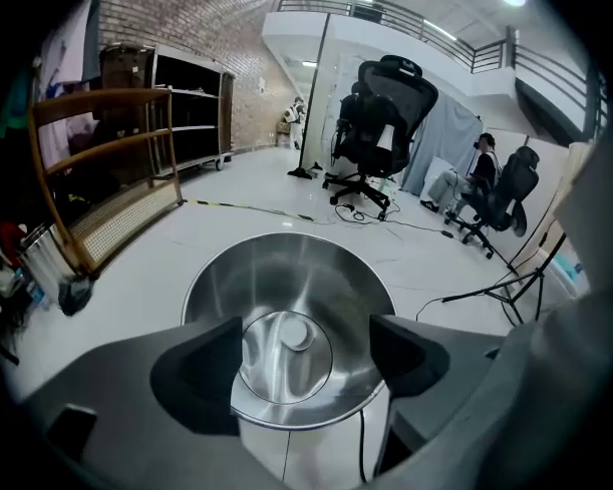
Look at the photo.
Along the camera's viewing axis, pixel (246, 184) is 45.5 inches out.
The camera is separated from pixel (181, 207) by 29.3 inches.
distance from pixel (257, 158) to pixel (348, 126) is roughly 70.0 inches
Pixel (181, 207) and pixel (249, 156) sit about 79.7 inches from each other.
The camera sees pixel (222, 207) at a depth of 31.9 inches.
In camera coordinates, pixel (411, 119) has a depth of 26.1 inches.
